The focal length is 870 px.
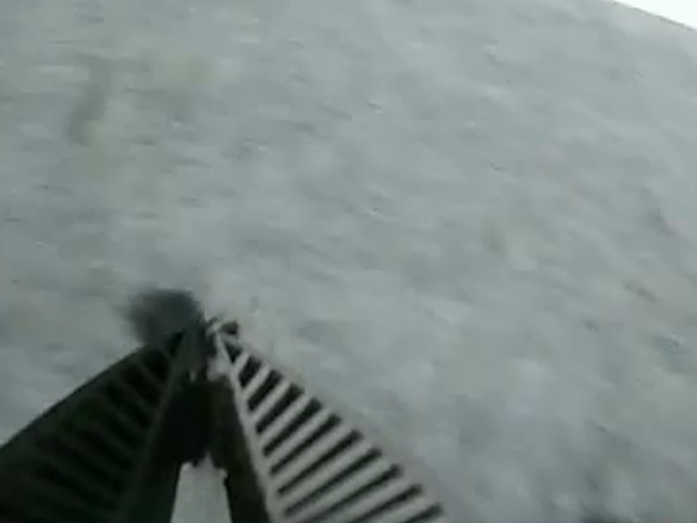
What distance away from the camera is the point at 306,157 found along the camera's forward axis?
0.302m

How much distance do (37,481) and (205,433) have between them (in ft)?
0.102

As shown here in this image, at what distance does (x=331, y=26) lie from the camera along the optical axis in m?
0.358

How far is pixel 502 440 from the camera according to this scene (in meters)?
0.254

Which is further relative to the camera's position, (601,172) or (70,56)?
(601,172)

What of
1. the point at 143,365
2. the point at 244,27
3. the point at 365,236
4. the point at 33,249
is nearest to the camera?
the point at 143,365

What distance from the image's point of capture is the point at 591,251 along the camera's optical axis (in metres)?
0.319

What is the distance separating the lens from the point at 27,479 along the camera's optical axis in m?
0.094

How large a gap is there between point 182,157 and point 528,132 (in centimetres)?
14.5

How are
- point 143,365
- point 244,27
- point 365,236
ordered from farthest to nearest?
point 244,27, point 365,236, point 143,365

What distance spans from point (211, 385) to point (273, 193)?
0.559 ft

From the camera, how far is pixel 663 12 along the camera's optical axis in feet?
1.484

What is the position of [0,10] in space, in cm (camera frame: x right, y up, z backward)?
(-12.5, 9.0, -29.8)

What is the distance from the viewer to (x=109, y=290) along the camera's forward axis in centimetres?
24.0

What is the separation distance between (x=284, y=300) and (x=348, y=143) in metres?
0.079

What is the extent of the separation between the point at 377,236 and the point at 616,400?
88 mm

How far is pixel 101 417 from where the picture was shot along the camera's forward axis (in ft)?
0.348

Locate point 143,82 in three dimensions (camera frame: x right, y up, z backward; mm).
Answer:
(-72, 63, -299)

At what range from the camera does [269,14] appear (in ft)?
1.147

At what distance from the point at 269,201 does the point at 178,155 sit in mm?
34

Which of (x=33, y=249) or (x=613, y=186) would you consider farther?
(x=613, y=186)

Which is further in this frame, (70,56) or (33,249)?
(70,56)

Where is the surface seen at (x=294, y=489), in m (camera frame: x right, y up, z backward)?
(-0.006, -0.025, -0.096)
